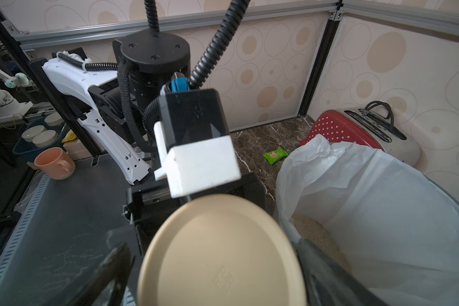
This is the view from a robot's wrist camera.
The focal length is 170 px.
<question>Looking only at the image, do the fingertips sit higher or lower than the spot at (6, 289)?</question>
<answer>higher</answer>
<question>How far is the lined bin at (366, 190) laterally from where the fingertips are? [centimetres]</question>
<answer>31.5 cm right</answer>
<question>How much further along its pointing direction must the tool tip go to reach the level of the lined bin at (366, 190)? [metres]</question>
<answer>0.223 m</answer>
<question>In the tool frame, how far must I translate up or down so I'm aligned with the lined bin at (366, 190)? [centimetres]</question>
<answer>13.7 cm down</answer>
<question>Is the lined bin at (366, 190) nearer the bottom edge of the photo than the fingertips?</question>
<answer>no</answer>
